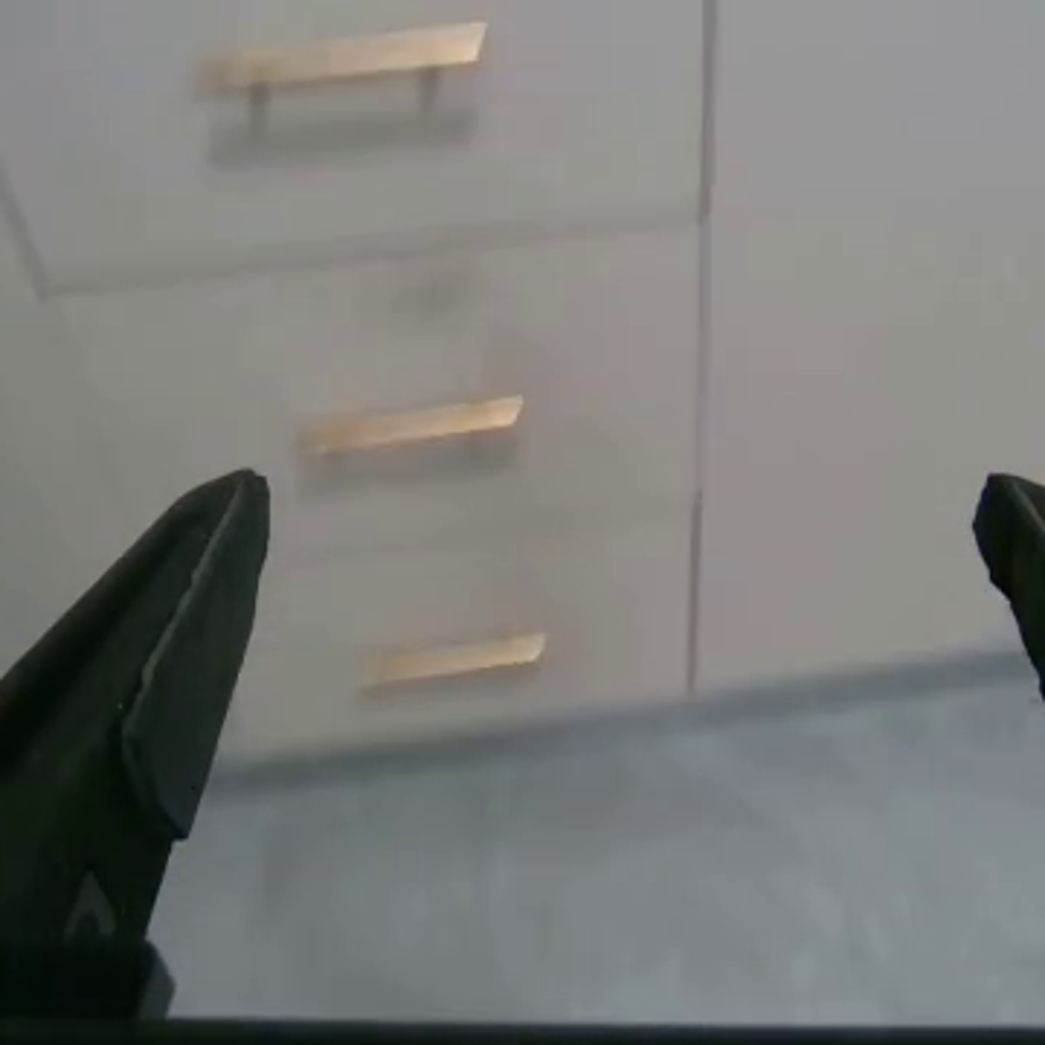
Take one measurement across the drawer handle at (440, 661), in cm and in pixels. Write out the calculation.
Actual size ≈ 15.6 cm
Opposite edges: (368, 672), (543, 646)
Size in the image = √((543 − 368)² + (672 − 646)²) = 177 px
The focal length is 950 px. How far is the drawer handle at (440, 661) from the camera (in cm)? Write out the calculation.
Depth = focal length × actual size / size in the image = 950 × 15.6 / 177 = 83.7 cm
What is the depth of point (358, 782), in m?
0.937
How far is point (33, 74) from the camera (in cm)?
50.5
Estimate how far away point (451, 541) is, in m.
0.752
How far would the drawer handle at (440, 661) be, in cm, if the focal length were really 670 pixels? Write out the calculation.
Depth = focal length × actual size / size in the image = 670 × 15.6 / 177 = 59.1 cm
